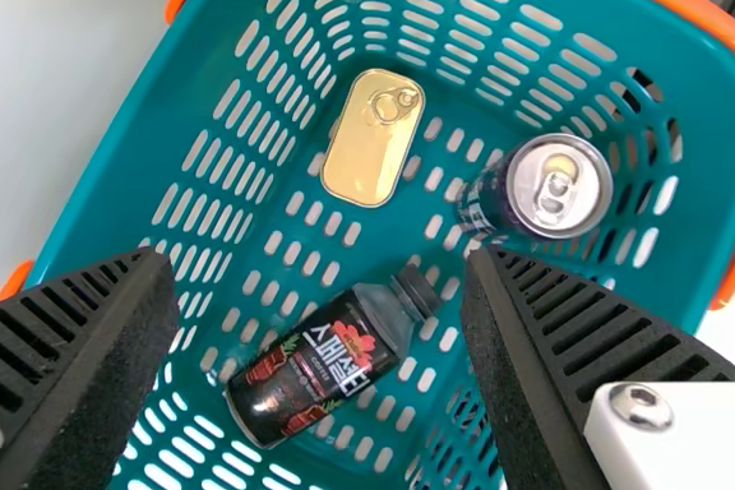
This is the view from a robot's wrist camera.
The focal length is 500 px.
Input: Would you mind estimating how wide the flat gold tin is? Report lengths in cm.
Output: Around 5.6 centimetres
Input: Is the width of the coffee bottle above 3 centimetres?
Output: Yes
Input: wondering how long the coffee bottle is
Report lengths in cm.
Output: Around 16.2 centimetres
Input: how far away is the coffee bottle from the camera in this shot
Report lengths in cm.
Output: Around 33.7 centimetres
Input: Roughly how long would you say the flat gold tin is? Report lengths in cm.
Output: Around 10.0 centimetres
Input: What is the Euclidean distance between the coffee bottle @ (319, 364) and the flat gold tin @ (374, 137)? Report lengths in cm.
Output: Around 16.5 centimetres
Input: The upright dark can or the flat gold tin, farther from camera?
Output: The flat gold tin
